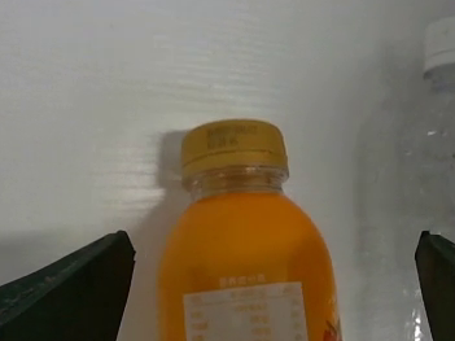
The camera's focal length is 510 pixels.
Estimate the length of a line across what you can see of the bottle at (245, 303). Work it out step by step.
True span ≈ 5.8 cm
Endpoints: (158, 310), (334, 296)
Span in pixels = √((334 - 158)² + (310 - 296)²) = 177 px
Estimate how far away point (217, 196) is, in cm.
17.5
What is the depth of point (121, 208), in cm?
19.7
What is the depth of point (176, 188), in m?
0.207
